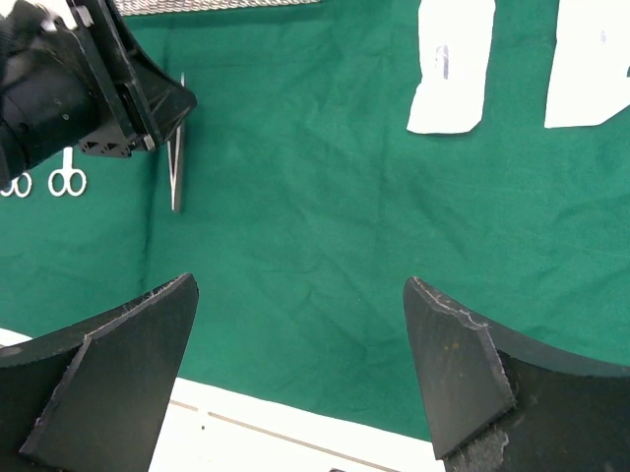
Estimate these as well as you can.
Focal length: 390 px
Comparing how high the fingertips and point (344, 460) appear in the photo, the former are higher.
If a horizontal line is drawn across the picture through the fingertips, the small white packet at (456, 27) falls above it.
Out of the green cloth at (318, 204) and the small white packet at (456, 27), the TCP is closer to the green cloth.
